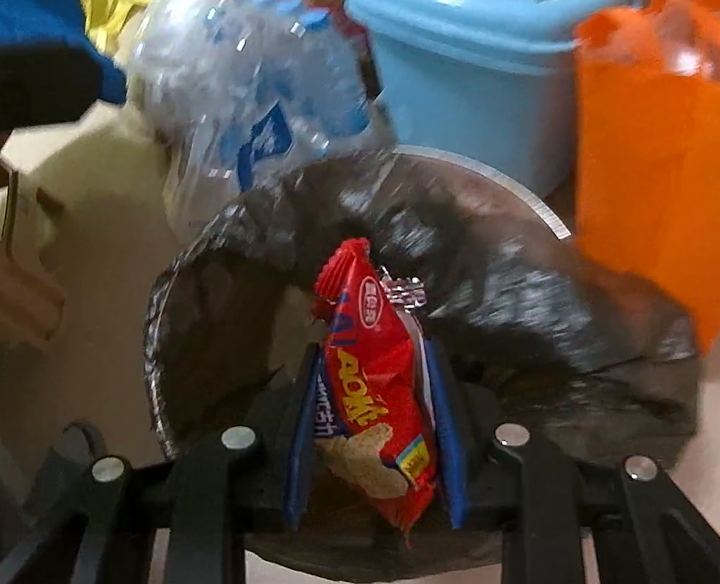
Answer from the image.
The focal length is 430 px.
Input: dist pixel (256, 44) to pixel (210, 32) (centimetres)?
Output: 8
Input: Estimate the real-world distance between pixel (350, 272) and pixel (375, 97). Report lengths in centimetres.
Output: 52
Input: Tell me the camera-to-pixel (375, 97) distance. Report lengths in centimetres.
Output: 56
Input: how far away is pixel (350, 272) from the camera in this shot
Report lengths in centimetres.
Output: 12
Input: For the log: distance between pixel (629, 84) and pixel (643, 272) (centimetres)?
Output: 16
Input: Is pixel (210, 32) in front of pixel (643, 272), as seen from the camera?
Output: No
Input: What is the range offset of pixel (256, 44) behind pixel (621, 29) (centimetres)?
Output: 20
